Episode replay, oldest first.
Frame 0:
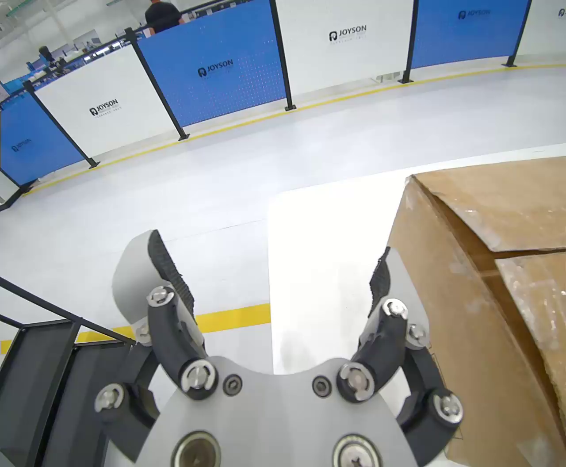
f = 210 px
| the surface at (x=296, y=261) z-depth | 0.35 meters |
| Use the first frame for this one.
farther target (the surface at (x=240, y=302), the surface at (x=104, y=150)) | the surface at (x=104, y=150) |
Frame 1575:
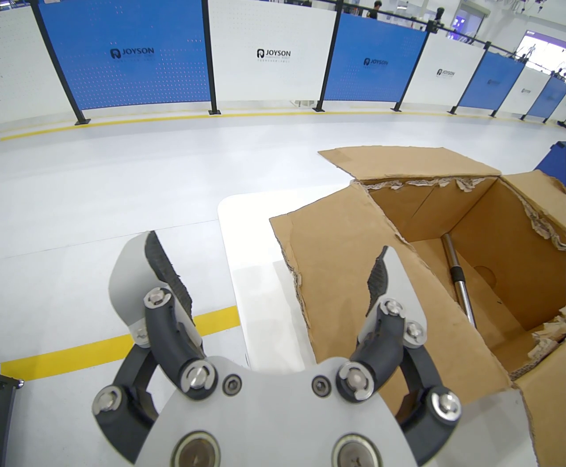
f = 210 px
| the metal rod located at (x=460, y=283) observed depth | 0.35 meters |
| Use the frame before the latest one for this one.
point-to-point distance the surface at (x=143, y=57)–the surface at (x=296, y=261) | 2.90 meters |
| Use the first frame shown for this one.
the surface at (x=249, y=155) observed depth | 2.00 meters |
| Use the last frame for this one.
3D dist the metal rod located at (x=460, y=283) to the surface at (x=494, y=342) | 0.10 meters |
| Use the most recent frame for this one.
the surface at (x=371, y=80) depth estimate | 2.90 meters |
